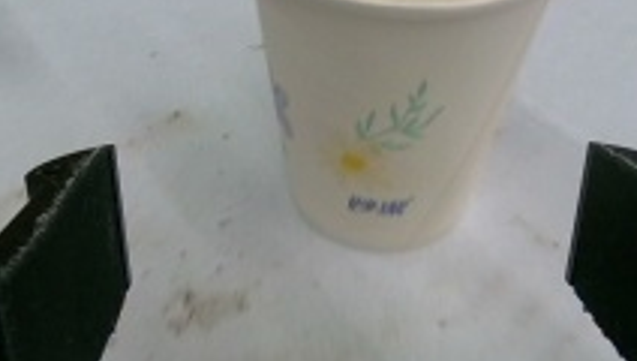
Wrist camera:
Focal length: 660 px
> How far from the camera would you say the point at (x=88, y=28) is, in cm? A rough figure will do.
26 centimetres
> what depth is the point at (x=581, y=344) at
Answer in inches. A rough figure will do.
6 inches
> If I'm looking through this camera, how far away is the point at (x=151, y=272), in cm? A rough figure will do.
17 centimetres
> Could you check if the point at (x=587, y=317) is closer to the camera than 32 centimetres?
Yes
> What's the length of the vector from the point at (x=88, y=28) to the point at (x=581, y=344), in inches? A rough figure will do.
8 inches
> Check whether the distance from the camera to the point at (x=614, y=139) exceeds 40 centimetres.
No
